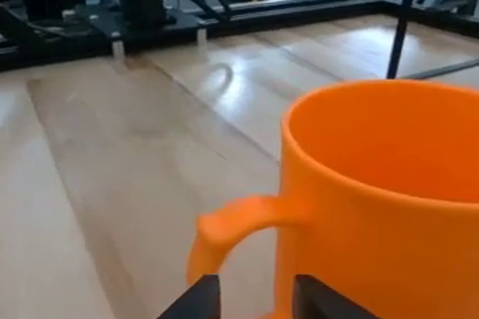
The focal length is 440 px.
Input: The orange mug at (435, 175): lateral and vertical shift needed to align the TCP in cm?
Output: Right 6.0 centimeters, up 1.8 centimeters
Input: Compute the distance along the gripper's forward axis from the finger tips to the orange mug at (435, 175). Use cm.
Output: Approximately 4.4 centimeters
